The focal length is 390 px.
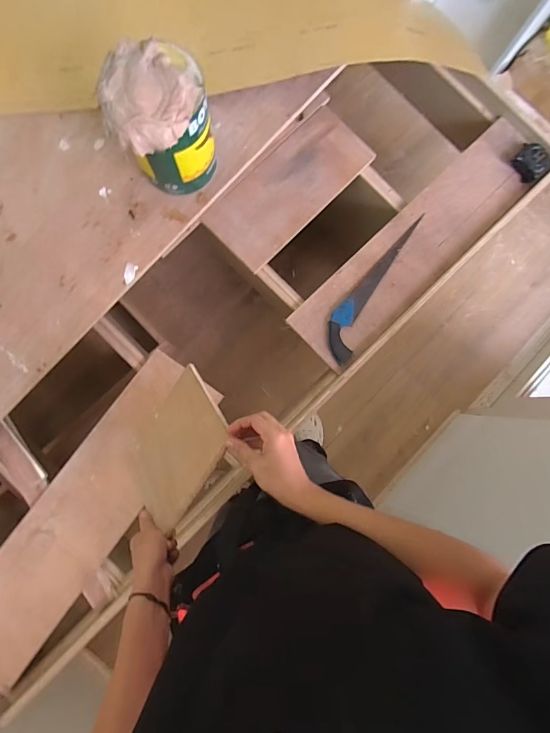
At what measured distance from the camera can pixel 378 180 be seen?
1.10m

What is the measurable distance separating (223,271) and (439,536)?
1.19 m

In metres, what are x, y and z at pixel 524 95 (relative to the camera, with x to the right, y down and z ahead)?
(0.963, -1.046, 1.502)

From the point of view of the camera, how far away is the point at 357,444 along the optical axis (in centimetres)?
141.0

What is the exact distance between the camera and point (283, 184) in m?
1.04

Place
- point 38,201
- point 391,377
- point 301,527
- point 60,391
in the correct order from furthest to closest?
point 391,377 → point 60,391 → point 38,201 → point 301,527

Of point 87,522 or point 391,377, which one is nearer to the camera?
point 87,522

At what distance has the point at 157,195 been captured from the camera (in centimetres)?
84.4

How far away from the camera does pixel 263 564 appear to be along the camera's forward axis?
416 millimetres

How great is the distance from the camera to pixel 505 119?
3.561ft

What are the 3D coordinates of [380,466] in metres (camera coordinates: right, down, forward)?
(0.376, 0.354, 1.385)

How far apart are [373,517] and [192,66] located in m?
0.75

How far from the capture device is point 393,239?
103.8 cm

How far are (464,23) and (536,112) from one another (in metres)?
0.44

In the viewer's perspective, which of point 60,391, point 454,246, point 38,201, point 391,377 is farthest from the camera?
point 391,377

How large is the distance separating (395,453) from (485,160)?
947 millimetres

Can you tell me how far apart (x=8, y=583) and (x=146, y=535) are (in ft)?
1.93

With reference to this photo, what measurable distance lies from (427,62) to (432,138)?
1.316 ft

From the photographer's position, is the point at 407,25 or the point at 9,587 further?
the point at 407,25

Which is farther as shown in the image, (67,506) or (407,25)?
(407,25)

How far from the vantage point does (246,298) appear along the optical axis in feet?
4.70

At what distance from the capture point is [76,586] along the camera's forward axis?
0.91 meters

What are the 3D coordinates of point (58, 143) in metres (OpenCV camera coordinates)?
(-0.465, -0.480, 0.838)
